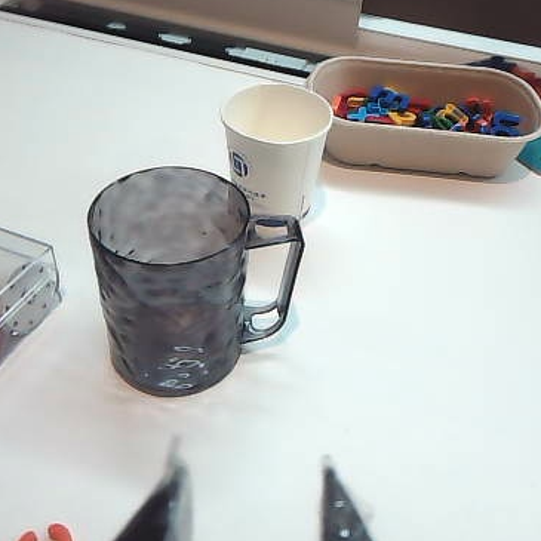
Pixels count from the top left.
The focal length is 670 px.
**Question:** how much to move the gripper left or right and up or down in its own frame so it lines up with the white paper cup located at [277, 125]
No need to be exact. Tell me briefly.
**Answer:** Move 0.02m to the left and 0.11m down.

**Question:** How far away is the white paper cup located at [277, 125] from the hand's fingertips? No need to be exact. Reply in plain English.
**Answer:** Straight-line range from the fingertips to the white paper cup located at [277, 125]: 0.39m.

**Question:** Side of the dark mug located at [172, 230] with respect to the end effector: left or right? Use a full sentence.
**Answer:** Relative to the gripper, the dark mug located at [172, 230] is on the left.

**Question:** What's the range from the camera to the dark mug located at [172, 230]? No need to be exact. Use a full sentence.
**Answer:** Measured from the camera, the dark mug located at [172, 230] is 0.38m away.

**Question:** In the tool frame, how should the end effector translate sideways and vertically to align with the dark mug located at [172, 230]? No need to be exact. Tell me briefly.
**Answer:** You'd move 0.08m to the left and 0.12m down.

